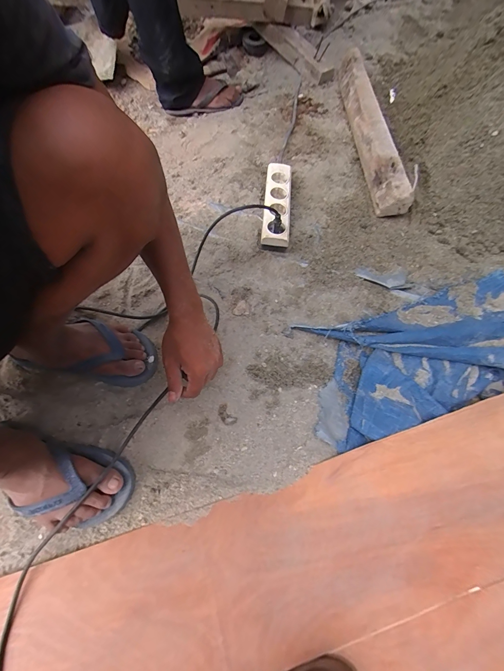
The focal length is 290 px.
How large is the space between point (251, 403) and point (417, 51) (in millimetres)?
1150

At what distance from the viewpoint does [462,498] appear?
42.7 cm

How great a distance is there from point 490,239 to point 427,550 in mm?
629

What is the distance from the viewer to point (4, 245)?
0.238m

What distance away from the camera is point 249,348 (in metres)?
0.555

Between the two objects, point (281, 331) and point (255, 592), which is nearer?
point (255, 592)

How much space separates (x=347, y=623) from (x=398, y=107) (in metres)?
1.088

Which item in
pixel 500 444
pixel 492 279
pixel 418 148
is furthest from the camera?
pixel 418 148

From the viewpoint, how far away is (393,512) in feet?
1.377

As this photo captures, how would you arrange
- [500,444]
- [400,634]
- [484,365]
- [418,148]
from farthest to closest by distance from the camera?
[418,148] > [484,365] > [500,444] > [400,634]

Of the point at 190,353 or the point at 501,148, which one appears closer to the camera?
the point at 190,353

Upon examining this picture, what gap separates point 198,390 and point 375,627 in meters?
0.380

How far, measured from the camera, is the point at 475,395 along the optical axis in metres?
0.524

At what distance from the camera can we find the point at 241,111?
85.6cm

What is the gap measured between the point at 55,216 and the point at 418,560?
0.579 m

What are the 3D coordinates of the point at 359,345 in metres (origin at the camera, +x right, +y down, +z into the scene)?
(0.207, 0.018, 0.558)

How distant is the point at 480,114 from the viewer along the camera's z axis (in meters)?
0.622

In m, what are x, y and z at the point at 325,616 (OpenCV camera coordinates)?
(0.096, 0.367, 0.376)

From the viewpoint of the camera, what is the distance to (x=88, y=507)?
1.351 feet

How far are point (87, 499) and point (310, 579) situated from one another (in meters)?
0.331

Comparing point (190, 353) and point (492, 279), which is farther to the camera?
point (492, 279)

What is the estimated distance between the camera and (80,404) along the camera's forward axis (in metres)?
0.498

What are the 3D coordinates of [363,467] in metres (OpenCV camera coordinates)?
(0.173, 0.205, 0.448)
